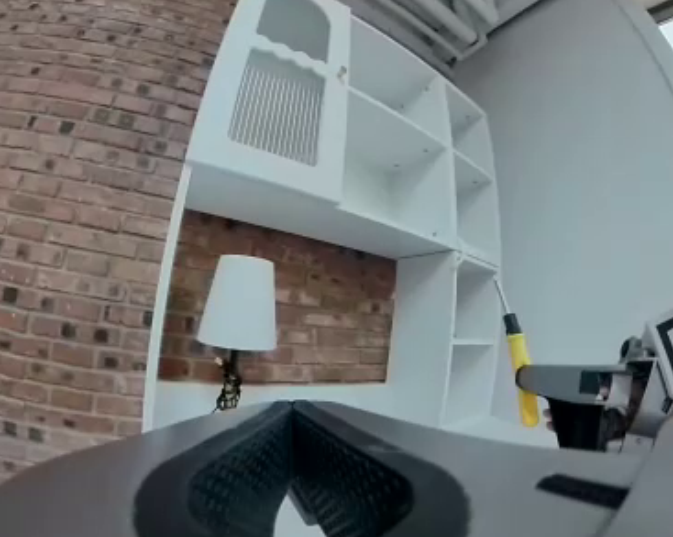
> How much deeper does pixel (x=180, y=120) sit in the image than the lamp at (x=237, y=323)?
0.201 meters
> So how far away from us is pixel (x=74, y=449) in this picture?
0.436 meters
> I'd like the distance from the camera to pixel (x=167, y=308).
0.618 meters
